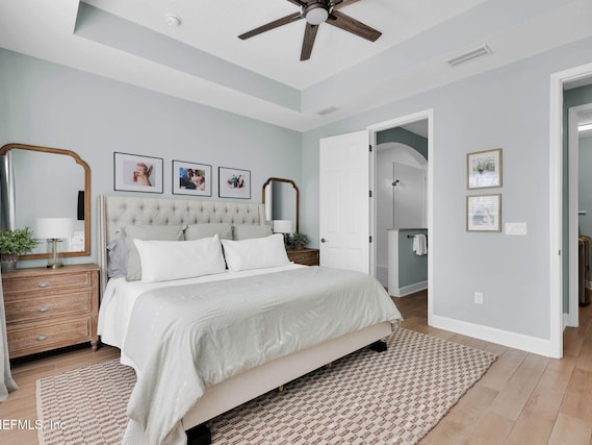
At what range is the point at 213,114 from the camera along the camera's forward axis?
13.3 feet

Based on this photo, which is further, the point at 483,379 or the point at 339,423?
the point at 483,379

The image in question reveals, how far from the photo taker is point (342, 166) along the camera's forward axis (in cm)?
439

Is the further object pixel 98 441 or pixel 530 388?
pixel 530 388

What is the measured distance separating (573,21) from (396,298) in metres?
3.63

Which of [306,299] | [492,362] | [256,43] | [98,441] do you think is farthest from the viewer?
[256,43]

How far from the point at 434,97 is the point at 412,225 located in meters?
3.63

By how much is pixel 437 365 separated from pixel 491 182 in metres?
1.82

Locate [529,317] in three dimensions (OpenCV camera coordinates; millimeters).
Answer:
(2119, 862, 2979)

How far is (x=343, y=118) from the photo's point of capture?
14.9 feet

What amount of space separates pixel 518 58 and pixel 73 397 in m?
4.50

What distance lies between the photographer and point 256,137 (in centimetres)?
454

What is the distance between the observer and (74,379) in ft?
7.46

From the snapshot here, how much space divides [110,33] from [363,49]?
2405 mm

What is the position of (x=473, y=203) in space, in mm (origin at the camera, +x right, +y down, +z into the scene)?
(1805, -192, 3302)

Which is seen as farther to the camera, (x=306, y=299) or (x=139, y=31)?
(x=139, y=31)

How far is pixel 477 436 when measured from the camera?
1.77 m

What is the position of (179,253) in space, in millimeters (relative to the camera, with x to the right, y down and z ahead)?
(-1056, 280, 2826)

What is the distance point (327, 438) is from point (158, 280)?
1.74 m

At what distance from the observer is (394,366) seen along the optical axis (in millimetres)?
2584

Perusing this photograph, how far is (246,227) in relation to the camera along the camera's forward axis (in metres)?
3.84

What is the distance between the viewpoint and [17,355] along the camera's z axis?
2401mm

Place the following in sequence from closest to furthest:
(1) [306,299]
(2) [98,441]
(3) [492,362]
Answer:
(2) [98,441], (1) [306,299], (3) [492,362]
